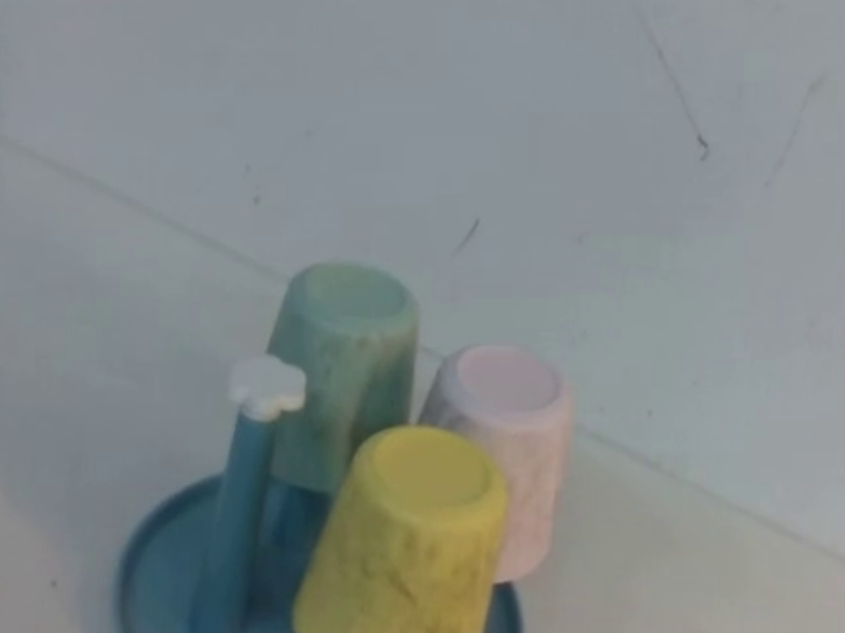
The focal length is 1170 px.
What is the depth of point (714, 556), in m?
0.642
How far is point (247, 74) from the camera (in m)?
0.700
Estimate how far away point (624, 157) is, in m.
0.615
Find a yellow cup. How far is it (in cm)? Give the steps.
Position in the image: (396, 591)
Opposite edges: (325, 530), (490, 597)
Size in pixels = sqrt((490 - 325)**2 + (597 - 530)**2) = 178 px
Physical size ~ 6.6 cm
Depth = focal length * physical size / size in pixels = 1170 * 6.6 / 178 = 43.4 cm
